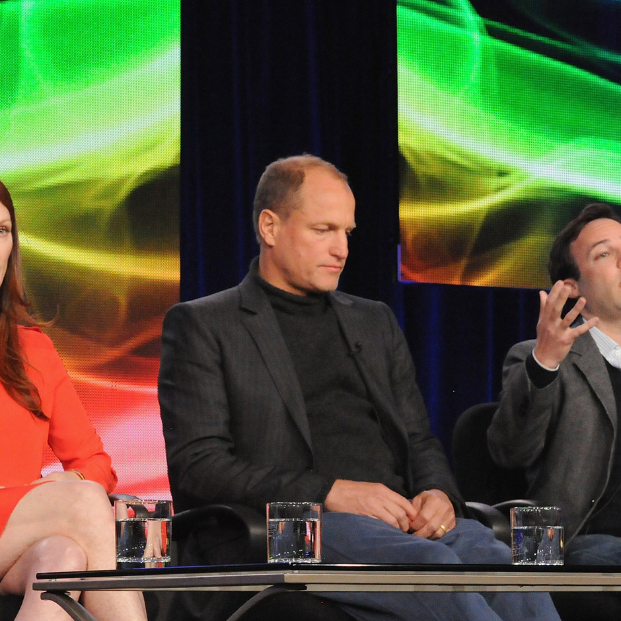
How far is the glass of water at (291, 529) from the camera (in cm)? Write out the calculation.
Edge pixels: (293, 502), (293, 562)
Physical span ~ 8.9 cm
Span in pixels = 562 - 502 = 60 px
Focal length ~ 3250 px
Depth = focal length * physical span / span in pixels = 3250 * 8.9 / 60 = 482.1 cm
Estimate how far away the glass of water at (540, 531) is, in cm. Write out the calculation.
Edge pixels: (537, 505), (537, 564)
Physical span ~ 9.5 cm
Span in pixels = 564 - 505 = 59 px
Depth = focal length * physical span / span in pixels = 3250 * 9.5 / 59 = 523.3 cm
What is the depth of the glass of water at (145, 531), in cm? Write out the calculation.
Edge pixels: (130, 495), (130, 568)
Physical span ~ 11.3 cm
Span in pixels = 568 - 495 = 73 px
Depth = focal length * physical span / span in pixels = 3250 * 11.3 / 73 = 503.1 cm
